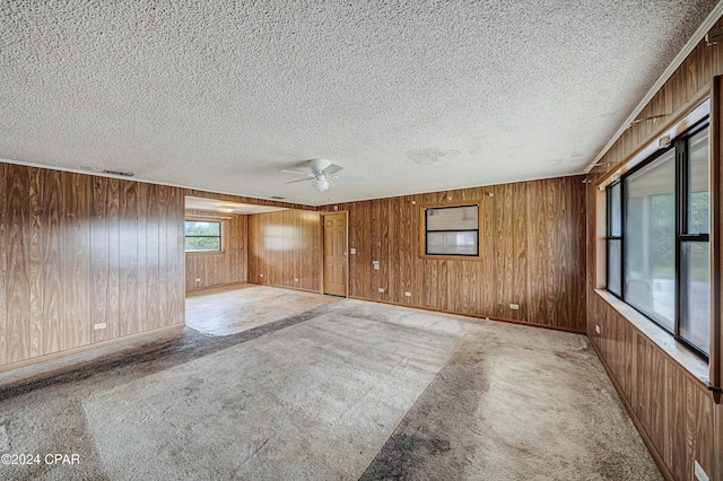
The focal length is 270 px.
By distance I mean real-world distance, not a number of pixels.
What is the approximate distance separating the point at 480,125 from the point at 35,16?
2.61 meters

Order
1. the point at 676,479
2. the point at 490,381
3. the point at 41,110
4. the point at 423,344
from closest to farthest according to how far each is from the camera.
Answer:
the point at 676,479
the point at 41,110
the point at 490,381
the point at 423,344

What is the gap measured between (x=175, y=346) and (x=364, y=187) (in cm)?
374

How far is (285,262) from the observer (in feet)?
26.1

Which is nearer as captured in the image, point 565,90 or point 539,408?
point 565,90

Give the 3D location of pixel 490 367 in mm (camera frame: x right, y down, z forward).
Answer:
(1419, 1394, 2910)

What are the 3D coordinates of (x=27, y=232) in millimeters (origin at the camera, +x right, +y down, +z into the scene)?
(-3940, -100, 3131)

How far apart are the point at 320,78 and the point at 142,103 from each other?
49.9 inches

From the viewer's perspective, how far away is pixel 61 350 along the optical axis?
3.34 metres

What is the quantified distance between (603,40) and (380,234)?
4.91m

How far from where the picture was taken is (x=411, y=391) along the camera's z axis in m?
2.46

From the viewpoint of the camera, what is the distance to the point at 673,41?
1.29 meters

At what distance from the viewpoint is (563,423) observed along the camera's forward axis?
78.9 inches

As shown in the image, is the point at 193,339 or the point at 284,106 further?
the point at 193,339

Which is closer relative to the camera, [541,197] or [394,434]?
[394,434]

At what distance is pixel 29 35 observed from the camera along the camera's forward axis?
119cm

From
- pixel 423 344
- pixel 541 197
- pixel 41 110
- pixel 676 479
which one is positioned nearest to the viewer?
pixel 676 479

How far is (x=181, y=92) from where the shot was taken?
1.67 meters

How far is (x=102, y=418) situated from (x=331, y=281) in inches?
200

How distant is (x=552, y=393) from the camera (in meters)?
2.39

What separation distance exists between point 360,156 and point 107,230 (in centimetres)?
374

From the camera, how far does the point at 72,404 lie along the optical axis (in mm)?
2271

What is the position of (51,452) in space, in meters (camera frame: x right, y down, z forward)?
(-2.06, 1.41, 1.76)
